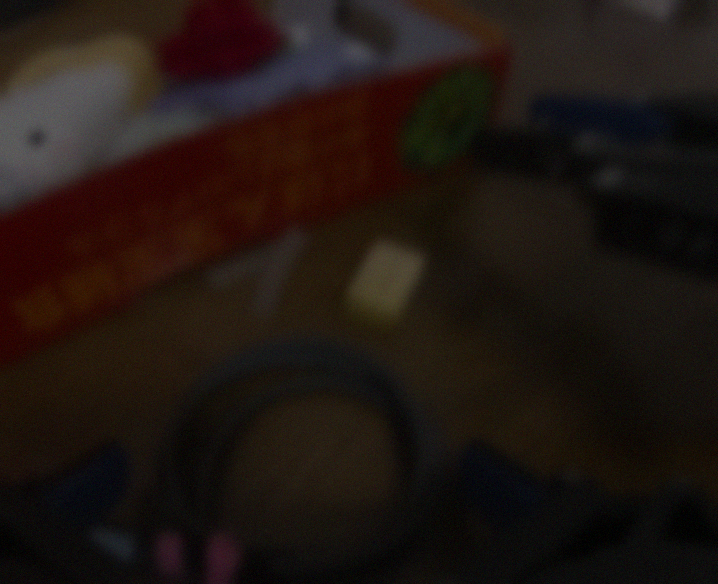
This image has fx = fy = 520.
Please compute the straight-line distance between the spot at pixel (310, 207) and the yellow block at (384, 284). About 5.0 cm
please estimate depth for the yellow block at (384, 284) About 19.5 cm
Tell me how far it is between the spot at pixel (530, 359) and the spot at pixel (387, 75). About 12.2 cm
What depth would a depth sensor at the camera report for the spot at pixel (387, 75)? About 18.9 cm
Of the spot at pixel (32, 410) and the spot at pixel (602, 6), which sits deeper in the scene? The spot at pixel (602, 6)
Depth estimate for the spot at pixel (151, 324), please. About 19.2 cm
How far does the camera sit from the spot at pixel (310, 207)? About 21.7 cm
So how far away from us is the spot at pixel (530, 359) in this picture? About 19.3 cm
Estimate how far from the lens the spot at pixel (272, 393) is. About 17.1 cm
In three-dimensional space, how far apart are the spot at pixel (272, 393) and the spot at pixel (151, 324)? About 6.0 cm
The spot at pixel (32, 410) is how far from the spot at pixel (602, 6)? About 68.4 cm
